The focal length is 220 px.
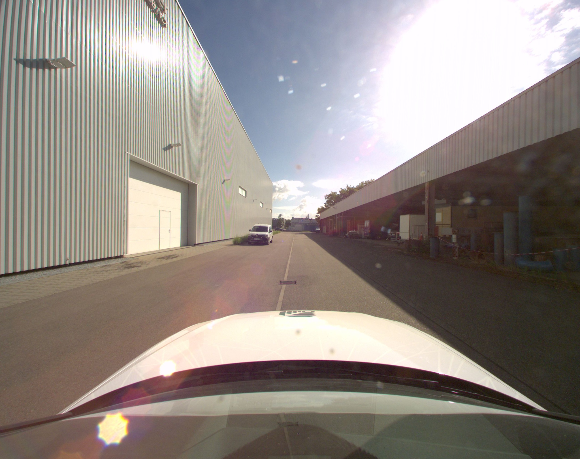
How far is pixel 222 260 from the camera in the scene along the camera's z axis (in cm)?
968

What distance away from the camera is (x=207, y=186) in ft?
57.5

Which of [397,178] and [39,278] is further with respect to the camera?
[397,178]

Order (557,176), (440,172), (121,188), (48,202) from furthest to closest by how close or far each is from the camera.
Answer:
(557,176), (440,172), (121,188), (48,202)

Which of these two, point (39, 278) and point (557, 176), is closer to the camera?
point (39, 278)

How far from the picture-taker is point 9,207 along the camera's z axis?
5.42 metres

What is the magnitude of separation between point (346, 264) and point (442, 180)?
1402 cm

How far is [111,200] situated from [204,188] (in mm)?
8741

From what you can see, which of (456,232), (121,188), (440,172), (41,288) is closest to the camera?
(41,288)

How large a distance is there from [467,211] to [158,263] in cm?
1692

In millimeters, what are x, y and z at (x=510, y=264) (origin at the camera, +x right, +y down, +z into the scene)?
(7200, 1179, 7210)

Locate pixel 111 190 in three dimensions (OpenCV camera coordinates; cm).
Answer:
(-707, -144, 841)

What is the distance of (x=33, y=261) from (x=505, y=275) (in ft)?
43.9

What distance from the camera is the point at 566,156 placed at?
436 inches

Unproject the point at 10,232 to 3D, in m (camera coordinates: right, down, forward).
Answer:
(-7.11, 0.11, 5.44)

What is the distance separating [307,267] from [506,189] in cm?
2045

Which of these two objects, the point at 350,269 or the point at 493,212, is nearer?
the point at 350,269

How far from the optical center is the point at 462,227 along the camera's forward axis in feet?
34.1

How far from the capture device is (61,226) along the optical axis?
663 centimetres

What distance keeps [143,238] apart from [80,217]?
4.05 meters

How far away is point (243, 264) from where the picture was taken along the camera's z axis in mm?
9103

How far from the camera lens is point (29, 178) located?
581 centimetres

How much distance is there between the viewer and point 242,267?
27.5 feet
